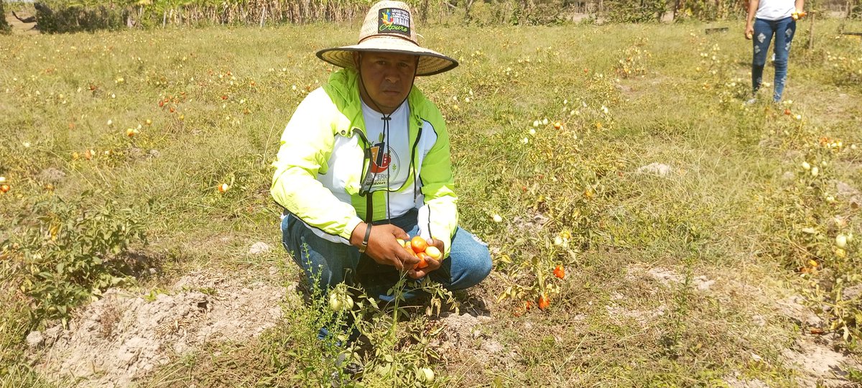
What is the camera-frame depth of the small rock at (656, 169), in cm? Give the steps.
Edge pixels: (638, 168), (671, 172)
Actual size across the line of sight ≈ 24.8 cm
Apparent size = √((671 − 638)² + (172 − 168)²) = 33 px
Focal length ≈ 500 px
Distance from the camera = focal length × actual size ÷ apparent size = 500 × 24.8 ÷ 33 = 375.8 cm
